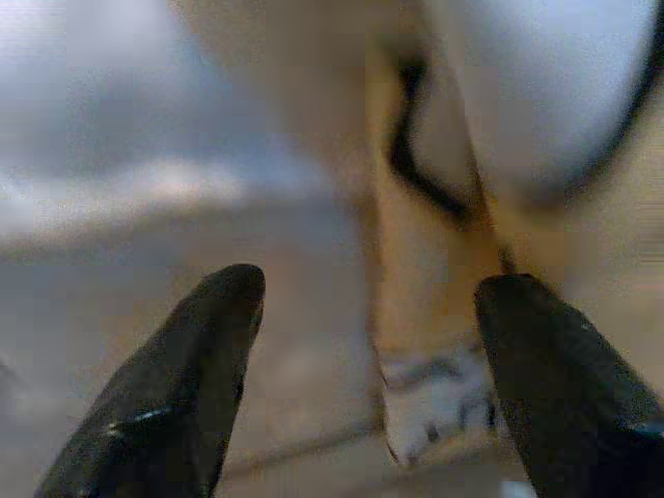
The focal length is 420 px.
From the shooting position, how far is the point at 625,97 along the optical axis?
0.07m

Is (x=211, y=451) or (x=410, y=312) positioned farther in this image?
(x=410, y=312)

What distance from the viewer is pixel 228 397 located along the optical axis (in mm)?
72

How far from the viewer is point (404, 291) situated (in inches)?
4.35

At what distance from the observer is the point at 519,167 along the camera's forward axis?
0.248ft

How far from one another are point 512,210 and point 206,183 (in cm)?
6.9

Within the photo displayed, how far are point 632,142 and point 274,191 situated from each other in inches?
2.93

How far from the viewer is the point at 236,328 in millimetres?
79

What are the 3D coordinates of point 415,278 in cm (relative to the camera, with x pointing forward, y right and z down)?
(10.6, 1.9, 0.7)

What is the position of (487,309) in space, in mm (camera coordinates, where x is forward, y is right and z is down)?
(90, 31, 13)

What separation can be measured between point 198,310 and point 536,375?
0.198ft

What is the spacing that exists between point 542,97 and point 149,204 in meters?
0.09

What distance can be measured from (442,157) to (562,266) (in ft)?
0.11

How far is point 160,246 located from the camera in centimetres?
10.8

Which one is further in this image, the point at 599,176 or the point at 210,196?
the point at 210,196

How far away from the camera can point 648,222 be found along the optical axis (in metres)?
0.08

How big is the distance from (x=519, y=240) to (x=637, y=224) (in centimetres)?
2.0

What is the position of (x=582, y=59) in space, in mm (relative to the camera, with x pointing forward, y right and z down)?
(62, 36, -28)

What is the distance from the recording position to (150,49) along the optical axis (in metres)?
0.08

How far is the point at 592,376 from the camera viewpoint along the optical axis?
63 millimetres
